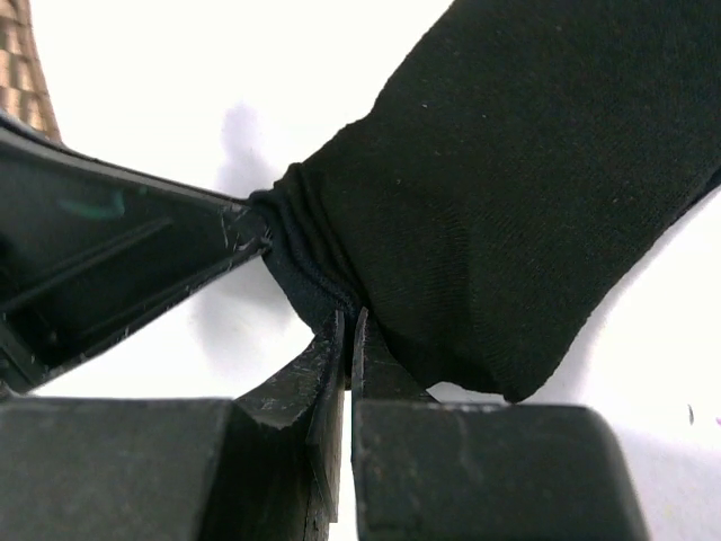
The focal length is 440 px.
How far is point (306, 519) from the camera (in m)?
0.07
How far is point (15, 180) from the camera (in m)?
0.12
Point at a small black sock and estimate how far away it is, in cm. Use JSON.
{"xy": [542, 135], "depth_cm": 11.5}
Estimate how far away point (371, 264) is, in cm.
14.1
